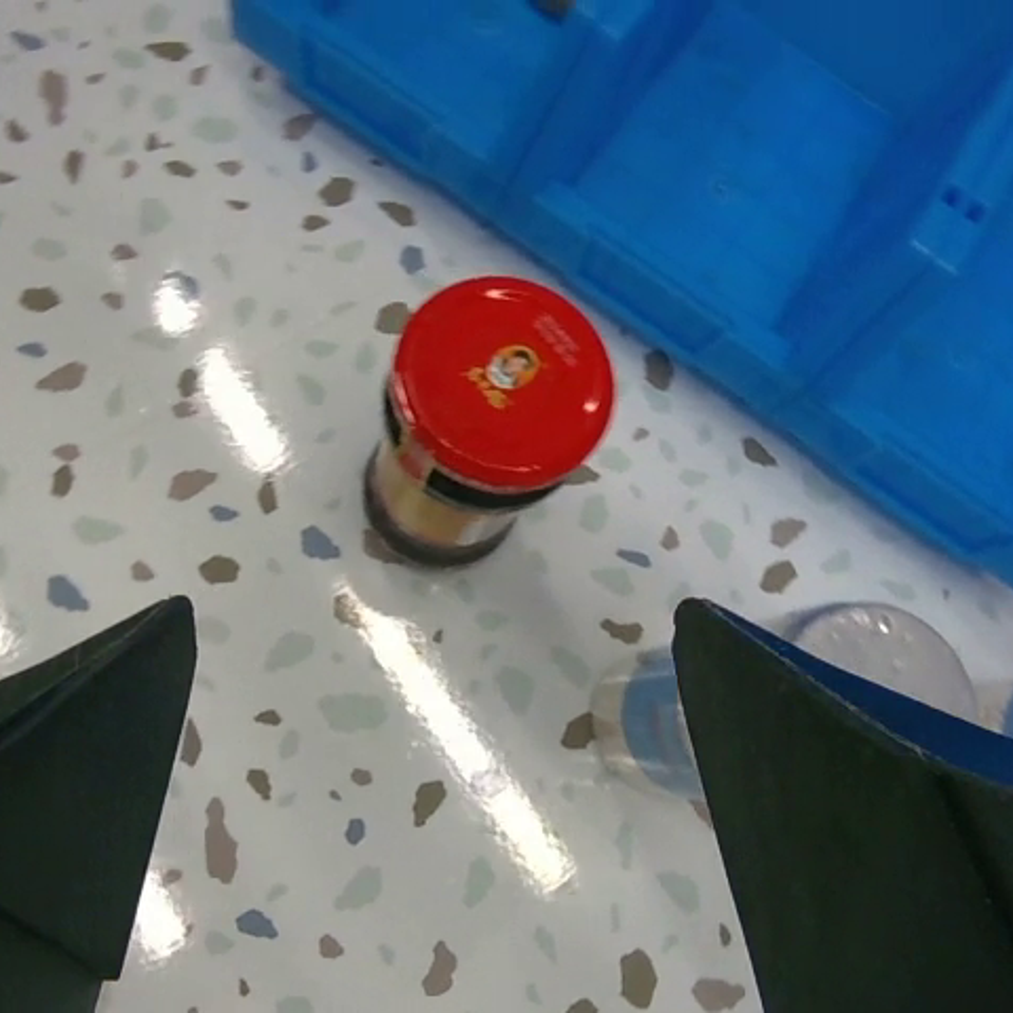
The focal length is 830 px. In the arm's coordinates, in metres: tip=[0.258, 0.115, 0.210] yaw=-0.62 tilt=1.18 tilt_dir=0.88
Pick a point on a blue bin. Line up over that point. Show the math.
Blue bin: pixel (834, 201)
Going straight down, the gripper lands at: (362, 705)
Offset right in the picture ≈ 0.243 m
Offset up in the picture ≈ 0.265 m
Picture right, in the arm's axes = (cos(yaw), sin(yaw)) = (cos(-0.62), sin(-0.62)) = (0.814, -0.581)
Picture up, in the arm's axes = (-sin(yaw), cos(yaw)) = (0.581, 0.814)
Move = offset right × picture right + offset up × picture up = 0.243 × (0.814, -0.581) + 0.265 × (0.581, 0.814) = (0.352, 0.075) m
Goal = tip + move = (0.258, 0.115) + (0.352, 0.075) = (0.610, 0.190) m
Distance to move = √(0.352² + 0.075²) = 0.360 m
Lined up to begin with (within 0.02 m)? 0.360 ≥ 0.02, so no
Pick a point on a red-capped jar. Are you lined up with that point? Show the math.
Red-capped jar: pixel (497, 406)
Going straight down, the gripper lands at: (362, 705)
Offset right in the picture ≈ 0.027 m
Offset up in the picture ≈ 0.072 m
Picture right, in the arm's axes = (cos(yaw), sin(yaw)) = (cos(-0.62), sin(-0.62)) = (0.814, -0.581)
Picture up, in the arm's axes = (-sin(yaw), cos(yaw)) = (0.581, 0.814)
Move = offset right × picture right + offset up × picture up = 0.027 × (0.814, -0.581) + 0.072 × (0.581, 0.814) = (0.064, 0.043) m
Goal = tip + move = (0.258, 0.115) + (0.064, 0.043) = (0.322, 0.158) m
Distance to move = √(0.064² + 0.043²) = 0.077 m
Lined up (within 0.02 m)? 0.077 ≥ 0.02, so no
